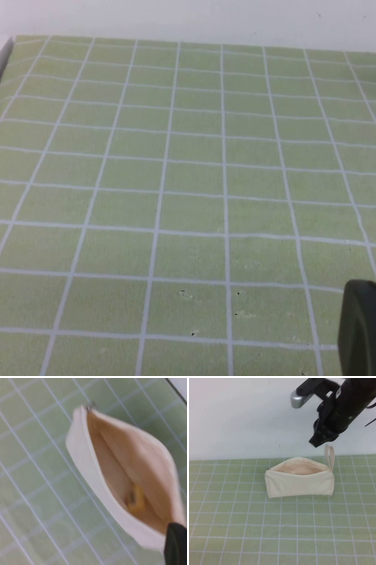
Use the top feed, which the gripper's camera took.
[request] Identify the one closer to the camera: the point at (341, 262) or the point at (330, 169). Format: JSON
[reply] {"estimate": "point at (341, 262)"}
[request] Identify the one closer to the camera: the point at (292, 287) or the point at (104, 361). Format: JSON
[reply] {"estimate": "point at (104, 361)"}
[request] Identify the one closer to the camera: the point at (156, 43) or the point at (183, 348). Format: JSON
[reply] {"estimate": "point at (183, 348)"}
[request] So how far away from us is the point at (357, 348) in this picture? Report lengths in inches. Format: JSON
[reply] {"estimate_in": 3.8}
